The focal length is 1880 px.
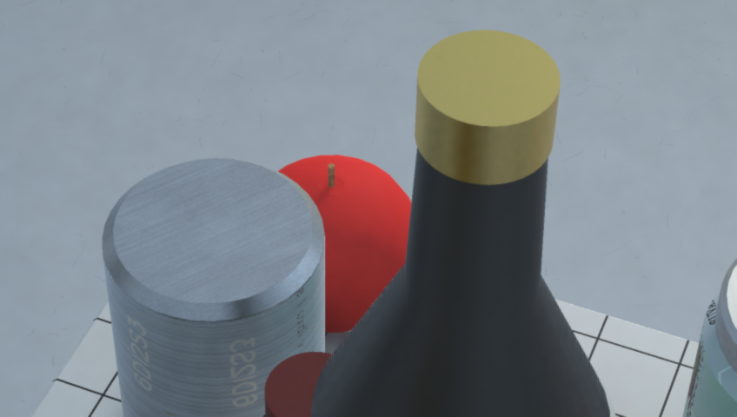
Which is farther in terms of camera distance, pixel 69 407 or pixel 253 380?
pixel 69 407

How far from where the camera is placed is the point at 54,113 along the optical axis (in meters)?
1.909

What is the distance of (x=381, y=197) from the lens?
2.314ft

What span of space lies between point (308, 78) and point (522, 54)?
155.8 cm

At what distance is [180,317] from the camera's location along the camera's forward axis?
602mm

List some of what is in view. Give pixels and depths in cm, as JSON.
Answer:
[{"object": "can", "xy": [211, 287], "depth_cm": 60.6}]

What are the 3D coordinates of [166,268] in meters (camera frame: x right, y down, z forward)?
(-0.066, 0.019, 0.612)

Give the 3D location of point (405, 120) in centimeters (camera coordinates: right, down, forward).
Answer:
(3.7, -8.9, 191.0)

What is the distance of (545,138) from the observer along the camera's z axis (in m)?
0.395

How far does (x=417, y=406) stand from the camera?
440 millimetres

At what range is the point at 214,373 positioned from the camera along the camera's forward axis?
62.1 centimetres

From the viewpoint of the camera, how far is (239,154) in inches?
73.72

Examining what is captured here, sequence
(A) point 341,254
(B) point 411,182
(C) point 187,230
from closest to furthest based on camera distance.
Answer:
(C) point 187,230 → (A) point 341,254 → (B) point 411,182

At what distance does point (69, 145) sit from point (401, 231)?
3.984ft

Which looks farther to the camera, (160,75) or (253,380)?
(160,75)

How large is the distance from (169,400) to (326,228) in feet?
0.316

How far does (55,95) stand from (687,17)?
26.70 inches

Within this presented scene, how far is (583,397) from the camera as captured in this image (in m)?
0.458
